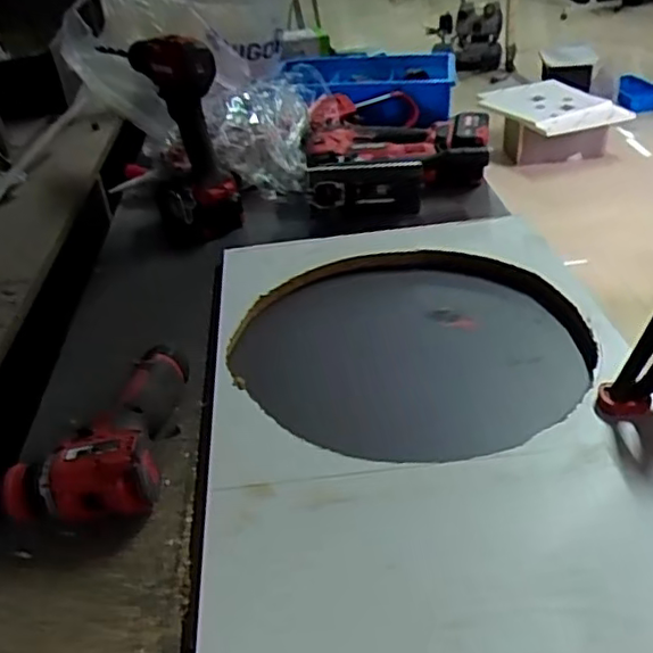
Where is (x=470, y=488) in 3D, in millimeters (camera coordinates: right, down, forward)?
(108, 122, 519)

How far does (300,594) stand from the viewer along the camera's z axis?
0.461 metres

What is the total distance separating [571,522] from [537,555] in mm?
40

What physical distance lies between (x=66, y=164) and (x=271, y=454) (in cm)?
62.9

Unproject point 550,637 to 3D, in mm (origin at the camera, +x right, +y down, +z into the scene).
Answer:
(136, 189, 418)

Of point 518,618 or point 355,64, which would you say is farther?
point 355,64

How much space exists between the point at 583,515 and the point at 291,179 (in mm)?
653

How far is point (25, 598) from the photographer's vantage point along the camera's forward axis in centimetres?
49.7

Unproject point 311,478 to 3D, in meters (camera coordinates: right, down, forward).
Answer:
(-0.012, 0.119, 0.541)

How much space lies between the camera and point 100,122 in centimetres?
108.0

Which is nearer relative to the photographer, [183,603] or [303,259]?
[183,603]

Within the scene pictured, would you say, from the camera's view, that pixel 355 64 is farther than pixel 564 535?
Yes

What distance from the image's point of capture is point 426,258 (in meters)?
0.822

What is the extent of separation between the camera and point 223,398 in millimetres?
620

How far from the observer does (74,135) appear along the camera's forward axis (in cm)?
103.5

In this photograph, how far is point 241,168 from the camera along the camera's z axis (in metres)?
1.014

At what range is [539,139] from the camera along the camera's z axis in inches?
98.41

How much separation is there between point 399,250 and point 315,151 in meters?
0.218

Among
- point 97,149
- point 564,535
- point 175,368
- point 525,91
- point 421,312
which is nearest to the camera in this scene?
point 564,535

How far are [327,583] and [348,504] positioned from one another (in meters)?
0.067

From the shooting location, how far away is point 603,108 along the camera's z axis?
253.6 centimetres

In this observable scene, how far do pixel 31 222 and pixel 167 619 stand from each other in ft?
1.830

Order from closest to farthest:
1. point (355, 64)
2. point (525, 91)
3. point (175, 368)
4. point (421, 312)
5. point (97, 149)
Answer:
point (175, 368) < point (421, 312) < point (97, 149) < point (355, 64) < point (525, 91)
